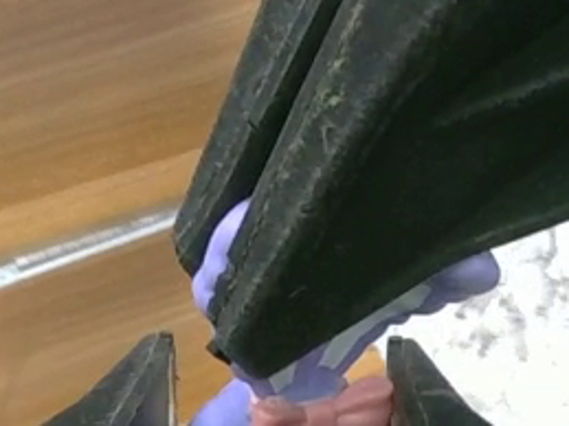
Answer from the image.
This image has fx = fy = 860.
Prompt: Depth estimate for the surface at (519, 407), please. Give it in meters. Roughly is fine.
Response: approximately 0.58 meters

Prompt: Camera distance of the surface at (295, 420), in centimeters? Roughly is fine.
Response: approximately 11 centimeters

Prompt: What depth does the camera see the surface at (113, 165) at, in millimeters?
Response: approximately 394 millimeters

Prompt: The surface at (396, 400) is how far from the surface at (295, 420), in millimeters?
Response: approximately 14 millimeters

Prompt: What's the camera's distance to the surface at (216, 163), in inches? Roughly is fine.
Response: approximately 4 inches

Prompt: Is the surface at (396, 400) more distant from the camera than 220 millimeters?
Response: no

